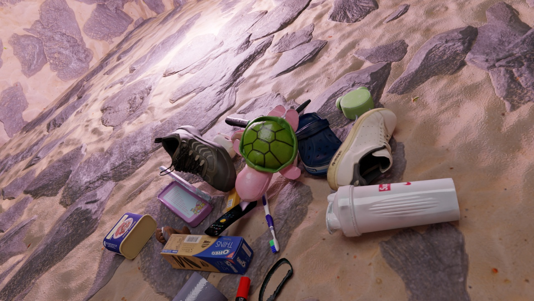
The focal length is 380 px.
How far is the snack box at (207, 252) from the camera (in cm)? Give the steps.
Edges: (161, 250), (253, 256)
True size parallel to the image plane ≈ 19.7 cm
Apparent size = √((253 - 161)² + (256 - 250)²) = 92 px
Distance = focal length × true size / apparent size = 380 × 19.7 / 92 = 81.4 cm
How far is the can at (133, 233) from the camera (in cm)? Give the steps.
Edges: (147, 214), (117, 254)
True size parallel to the image plane ≈ 12.9 cm
Apparent size = √((147 - 117)² + (254 - 214)²) = 50 px
Distance = focal length × true size / apparent size = 380 × 12.9 / 50 = 98.0 cm
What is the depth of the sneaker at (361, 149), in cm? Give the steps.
Edges: (387, 108), (335, 190)
True size parallel to the image plane ≈ 20.3 cm
Apparent size = √((387 - 335)² + (190 - 108)²) = 97 px
Distance = focal length × true size / apparent size = 380 × 20.3 / 97 = 79.5 cm
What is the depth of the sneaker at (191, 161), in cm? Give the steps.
Edges: (155, 138), (231, 189)
True size parallel to the image plane ≈ 22.8 cm
Apparent size = √((231 - 155)² + (189 - 138)²) = 92 px
Distance = focal length × true size / apparent size = 380 × 22.8 / 92 = 94.2 cm
